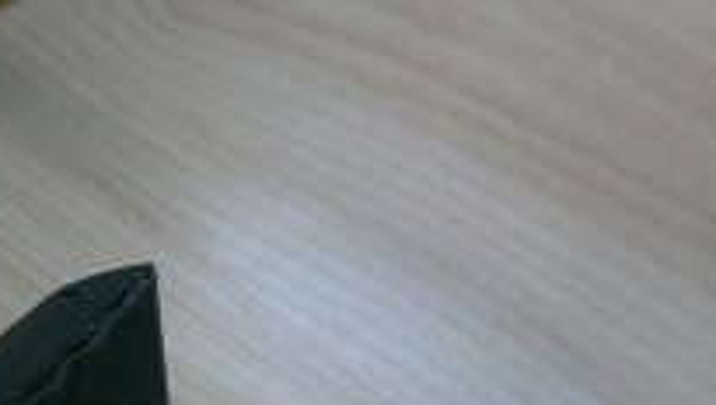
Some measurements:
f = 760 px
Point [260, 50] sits 21.0 centimeters from the camera.
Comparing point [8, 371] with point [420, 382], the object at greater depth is point [420, 382].
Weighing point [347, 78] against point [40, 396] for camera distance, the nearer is point [40, 396].
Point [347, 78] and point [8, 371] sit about 14.6 centimeters from each other.
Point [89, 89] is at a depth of 20.6 centimeters.
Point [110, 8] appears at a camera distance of 21.9 centimeters.
